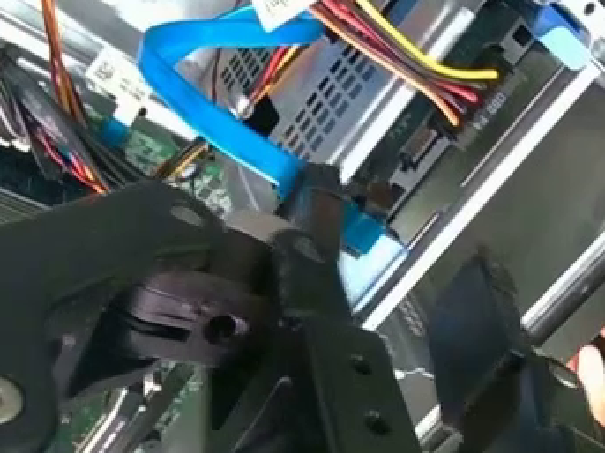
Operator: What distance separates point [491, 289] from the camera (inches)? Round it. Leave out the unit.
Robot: 5
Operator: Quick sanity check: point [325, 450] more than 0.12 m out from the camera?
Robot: No
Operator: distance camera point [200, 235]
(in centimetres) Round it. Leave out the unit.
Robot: 10
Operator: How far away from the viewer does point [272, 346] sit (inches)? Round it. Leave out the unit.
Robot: 4
